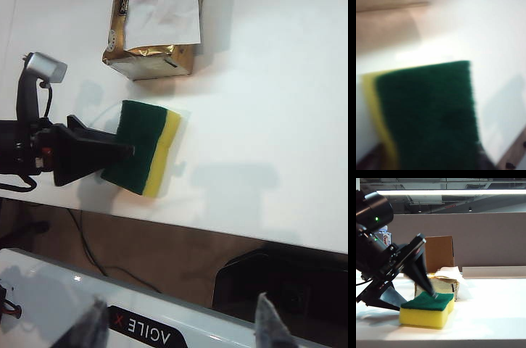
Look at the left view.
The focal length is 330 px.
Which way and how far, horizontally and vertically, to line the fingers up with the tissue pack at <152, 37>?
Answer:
Left by 0.063 m, then up by 0.021 m.
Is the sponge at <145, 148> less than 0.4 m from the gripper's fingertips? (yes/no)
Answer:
Yes.
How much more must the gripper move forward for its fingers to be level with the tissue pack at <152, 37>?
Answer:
0.312 m.
